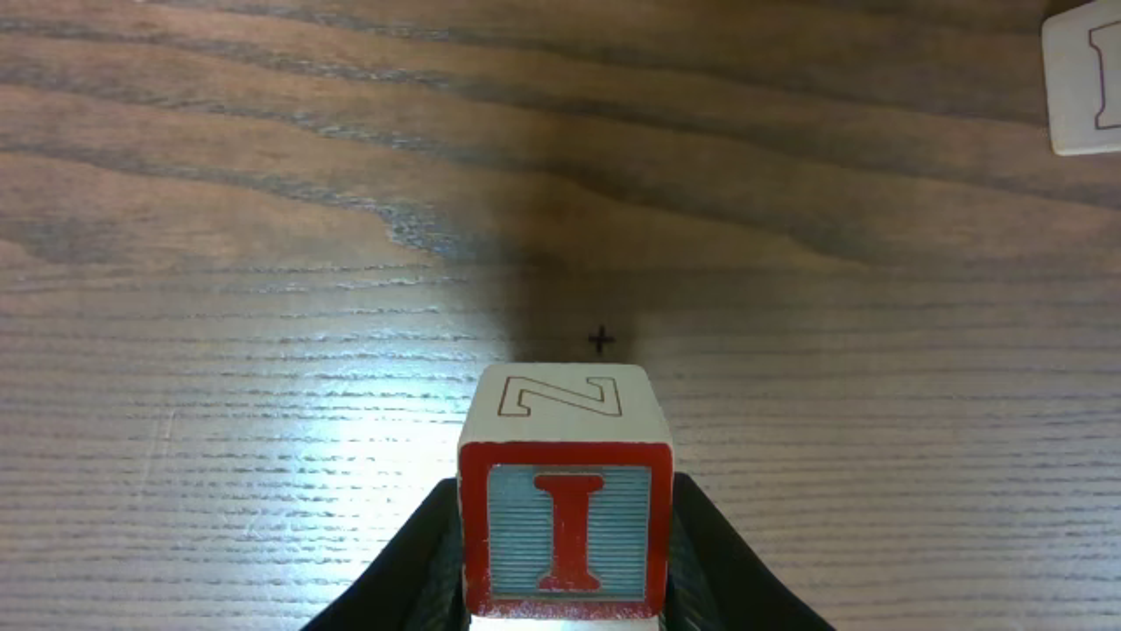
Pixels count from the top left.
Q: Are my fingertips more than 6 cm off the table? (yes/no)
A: no
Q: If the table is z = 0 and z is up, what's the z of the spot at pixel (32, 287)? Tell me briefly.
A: It's 0.0 cm up.
